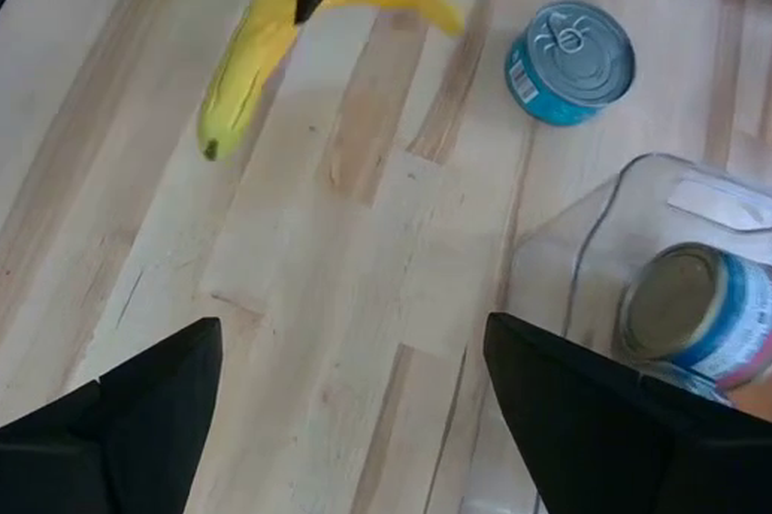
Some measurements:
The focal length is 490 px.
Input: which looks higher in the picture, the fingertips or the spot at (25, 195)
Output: The spot at (25, 195).
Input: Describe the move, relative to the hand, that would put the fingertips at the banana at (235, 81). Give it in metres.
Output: Left 0.051 m, up 0.055 m, forward 0.151 m.
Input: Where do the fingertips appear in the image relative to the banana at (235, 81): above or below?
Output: Below.
